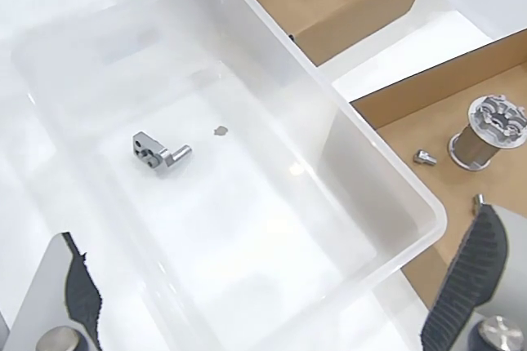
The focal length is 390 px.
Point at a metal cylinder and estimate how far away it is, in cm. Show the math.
Position in the image: (497, 122)
Opposite edges: (449, 153), (521, 107)
Size in pixels = √((521 - 449)² + (153 - 107)²) = 85 px
Real size ≈ 7.7 cm
Depth = focal length × real size / size in pixels = 390 × 7.7 / 85 = 35.3 cm
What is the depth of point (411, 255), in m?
0.263
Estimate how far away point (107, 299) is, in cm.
31.7
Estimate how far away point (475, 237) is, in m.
0.095
